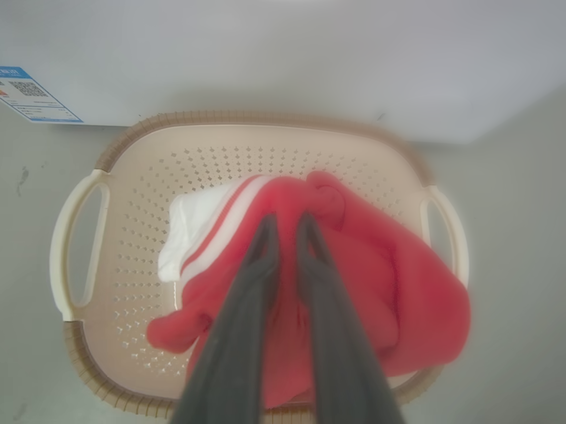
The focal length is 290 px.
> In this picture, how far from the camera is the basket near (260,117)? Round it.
0.27 m
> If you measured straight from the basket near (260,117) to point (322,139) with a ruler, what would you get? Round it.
0.07 m
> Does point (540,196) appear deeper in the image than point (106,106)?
yep
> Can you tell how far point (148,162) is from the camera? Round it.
0.29 m
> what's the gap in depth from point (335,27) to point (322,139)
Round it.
0.07 m
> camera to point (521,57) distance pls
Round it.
0.24 m
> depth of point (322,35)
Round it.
0.23 m
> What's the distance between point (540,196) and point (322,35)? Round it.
0.44 m
